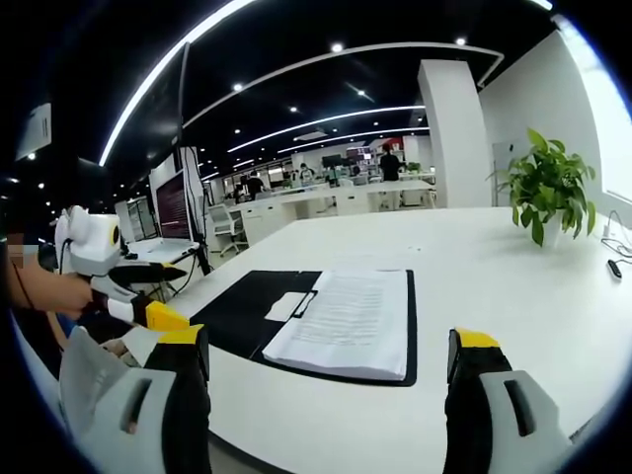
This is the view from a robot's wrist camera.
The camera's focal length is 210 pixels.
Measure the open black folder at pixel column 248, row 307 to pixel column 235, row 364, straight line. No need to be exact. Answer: About 18cm
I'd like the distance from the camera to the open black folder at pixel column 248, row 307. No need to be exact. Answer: About 44cm
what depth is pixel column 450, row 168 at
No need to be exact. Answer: About 222cm
